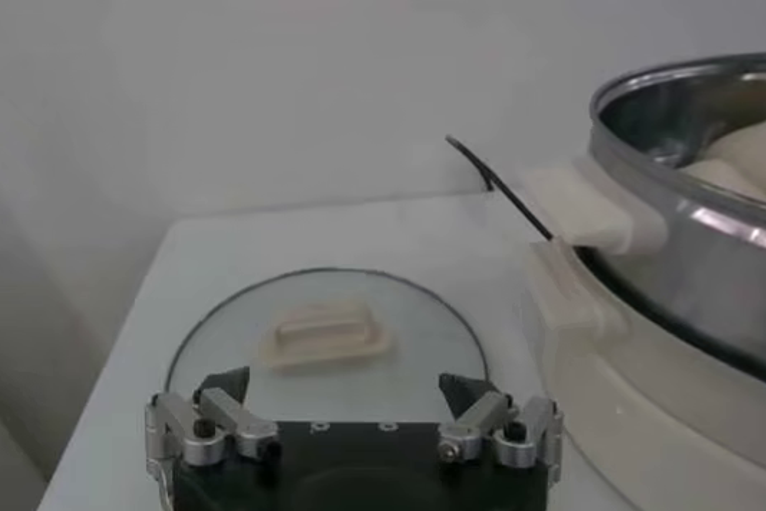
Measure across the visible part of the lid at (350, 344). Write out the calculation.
Physical size ≈ 27.7 cm
Opposite edges: (184, 342), (480, 347)
Size in the image = √((480 - 184)² + (347 - 342)²) = 296 px
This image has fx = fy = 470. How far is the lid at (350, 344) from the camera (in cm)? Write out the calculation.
Depth = focal length · physical size / size in the image = 470 · 27.7 / 296 = 44.0 cm
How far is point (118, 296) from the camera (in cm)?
72.3
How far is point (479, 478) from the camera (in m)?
0.138
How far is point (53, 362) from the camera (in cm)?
79.4
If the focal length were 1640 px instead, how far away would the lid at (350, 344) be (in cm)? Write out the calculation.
Depth = focal length · physical size / size in the image = 1640 · 27.7 / 296 = 153.5 cm
